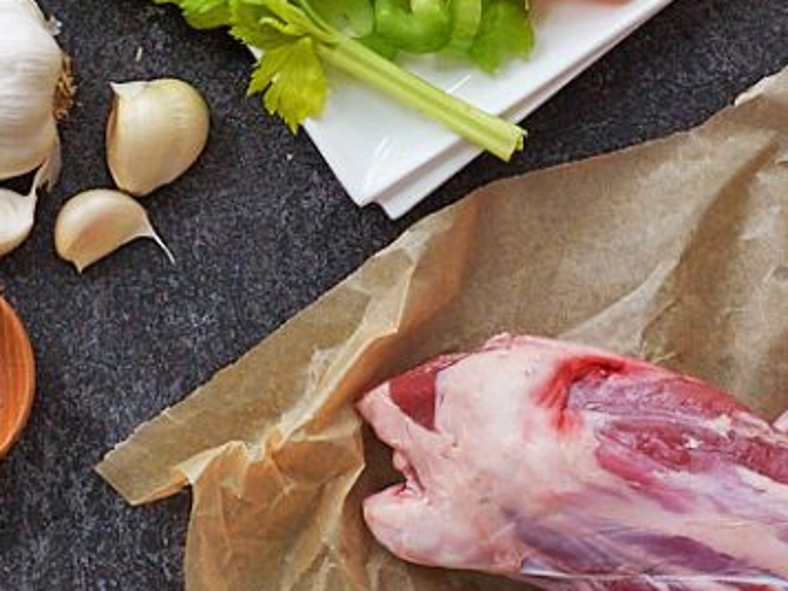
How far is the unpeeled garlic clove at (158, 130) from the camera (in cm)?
92.7
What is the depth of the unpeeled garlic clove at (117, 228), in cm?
92.7
